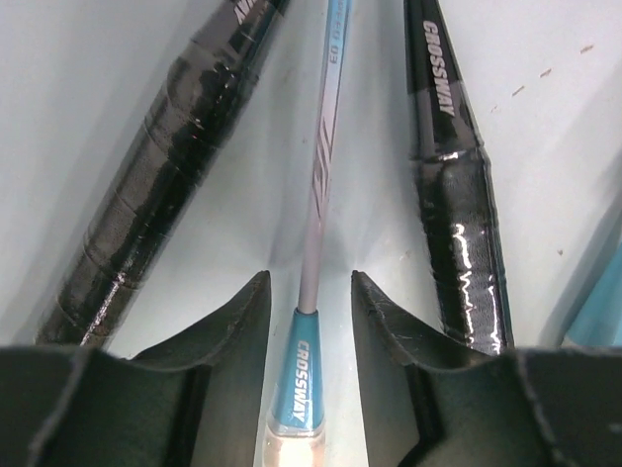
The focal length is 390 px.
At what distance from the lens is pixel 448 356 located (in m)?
0.07

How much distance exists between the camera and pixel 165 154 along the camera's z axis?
0.398ft

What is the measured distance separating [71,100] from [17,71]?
19 millimetres

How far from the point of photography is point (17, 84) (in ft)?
0.44

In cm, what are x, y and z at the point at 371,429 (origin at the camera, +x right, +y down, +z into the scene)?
(1.7, 5.5, 10.7)

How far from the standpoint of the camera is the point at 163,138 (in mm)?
120

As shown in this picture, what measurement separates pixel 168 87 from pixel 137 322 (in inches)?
3.81

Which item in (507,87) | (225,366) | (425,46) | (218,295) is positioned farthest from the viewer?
(218,295)

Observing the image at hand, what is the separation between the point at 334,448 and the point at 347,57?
0.554ft

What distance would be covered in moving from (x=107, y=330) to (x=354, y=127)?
11.7cm

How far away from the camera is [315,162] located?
131mm

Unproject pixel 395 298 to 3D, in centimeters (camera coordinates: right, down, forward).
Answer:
(3.5, 2.7, 16.0)

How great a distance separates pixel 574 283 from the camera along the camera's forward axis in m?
0.16

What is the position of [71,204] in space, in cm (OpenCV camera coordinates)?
(-9.1, -1.1, 14.7)

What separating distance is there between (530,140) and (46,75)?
175 millimetres

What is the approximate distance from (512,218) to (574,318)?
5.5cm

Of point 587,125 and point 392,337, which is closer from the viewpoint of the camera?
point 392,337

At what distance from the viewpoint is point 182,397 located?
0.05m

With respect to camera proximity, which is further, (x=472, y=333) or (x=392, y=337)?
(x=472, y=333)

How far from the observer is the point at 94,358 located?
0.04 m

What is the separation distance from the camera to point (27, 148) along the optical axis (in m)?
0.14

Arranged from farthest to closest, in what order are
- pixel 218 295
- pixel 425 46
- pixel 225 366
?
pixel 218 295, pixel 425 46, pixel 225 366

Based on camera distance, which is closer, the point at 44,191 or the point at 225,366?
the point at 225,366
